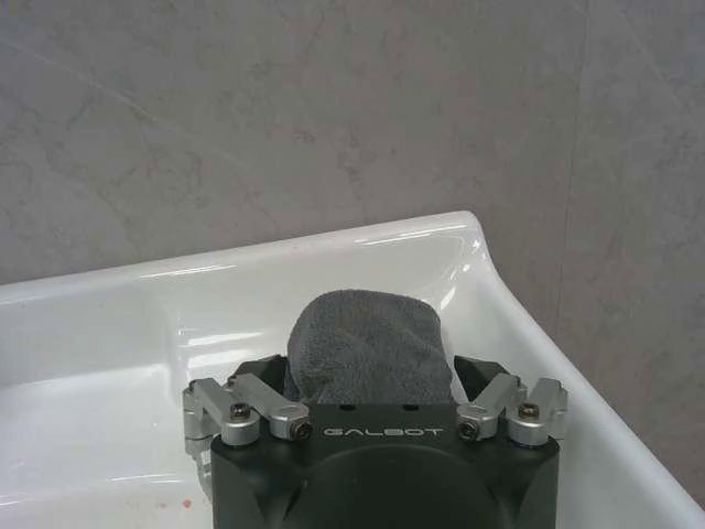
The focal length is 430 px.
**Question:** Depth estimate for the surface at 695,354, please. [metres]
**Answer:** 0.404 meters, roughly.

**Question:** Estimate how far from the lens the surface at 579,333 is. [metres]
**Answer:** Its depth is about 0.378 meters.

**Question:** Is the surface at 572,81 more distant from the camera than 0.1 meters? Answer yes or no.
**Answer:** yes

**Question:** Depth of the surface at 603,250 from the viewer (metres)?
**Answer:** Estimated at 0.343 meters.

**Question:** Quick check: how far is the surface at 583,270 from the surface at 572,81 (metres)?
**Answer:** Best guess: 0.150 meters.

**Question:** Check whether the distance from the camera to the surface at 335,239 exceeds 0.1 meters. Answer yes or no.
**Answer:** yes

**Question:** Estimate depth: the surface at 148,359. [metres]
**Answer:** 0.298 meters, roughly.

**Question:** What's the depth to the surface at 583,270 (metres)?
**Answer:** Estimated at 0.349 meters.

